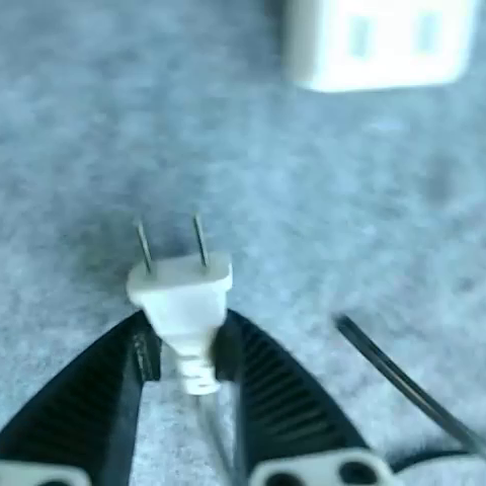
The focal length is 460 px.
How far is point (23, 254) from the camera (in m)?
0.11
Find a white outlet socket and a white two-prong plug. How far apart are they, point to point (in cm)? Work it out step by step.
White outlet socket: pixel (377, 42), depth ≈ 8.4 cm
White two-prong plug: pixel (178, 285), depth ≈ 10.1 cm
Difference in the image plane ≈ 6.0 cm
Depth difference = 10.1 − 8.4 = 1.7 cm
Total distance = √(difference in the image plane² + depth difference²) = √(6.0² + 1.7²) = 6.2 cm
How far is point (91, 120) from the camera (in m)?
0.10
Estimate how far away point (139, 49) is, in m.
0.10
